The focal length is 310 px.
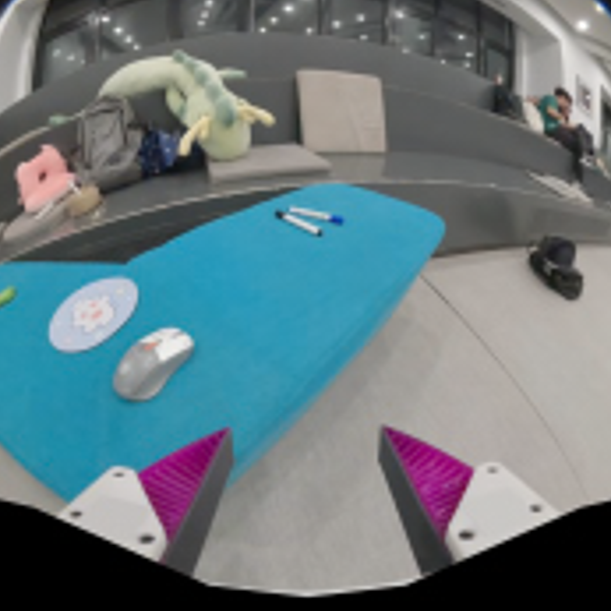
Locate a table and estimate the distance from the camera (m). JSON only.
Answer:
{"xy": [337, 277], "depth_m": 0.561}

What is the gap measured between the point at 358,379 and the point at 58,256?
109.7cm

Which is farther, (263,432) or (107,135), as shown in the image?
(107,135)

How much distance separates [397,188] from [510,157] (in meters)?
1.76

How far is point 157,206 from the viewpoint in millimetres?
875

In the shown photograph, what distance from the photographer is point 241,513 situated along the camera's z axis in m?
0.60

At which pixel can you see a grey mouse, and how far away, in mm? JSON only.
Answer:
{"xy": [153, 362], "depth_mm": 345}

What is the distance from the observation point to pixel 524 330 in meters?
1.11

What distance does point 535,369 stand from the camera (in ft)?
3.08

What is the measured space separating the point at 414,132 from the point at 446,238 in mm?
768

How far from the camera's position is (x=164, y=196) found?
0.95 m

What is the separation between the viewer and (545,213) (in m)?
1.50

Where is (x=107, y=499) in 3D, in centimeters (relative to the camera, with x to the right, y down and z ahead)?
(-6.8, 6.5, 7.2)

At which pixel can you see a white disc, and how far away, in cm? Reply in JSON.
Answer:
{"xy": [93, 319], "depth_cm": 44.7}

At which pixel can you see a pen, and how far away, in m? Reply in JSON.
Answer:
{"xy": [301, 224], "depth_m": 0.701}

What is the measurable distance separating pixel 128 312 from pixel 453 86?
9.603 ft

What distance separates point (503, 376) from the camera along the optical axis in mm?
925

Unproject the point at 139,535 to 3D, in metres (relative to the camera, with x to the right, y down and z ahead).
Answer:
(-0.048, 0.065, 0.059)

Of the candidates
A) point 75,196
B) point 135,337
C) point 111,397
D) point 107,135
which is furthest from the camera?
point 107,135

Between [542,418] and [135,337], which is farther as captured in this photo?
[542,418]

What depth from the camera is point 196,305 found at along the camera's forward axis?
0.48 meters
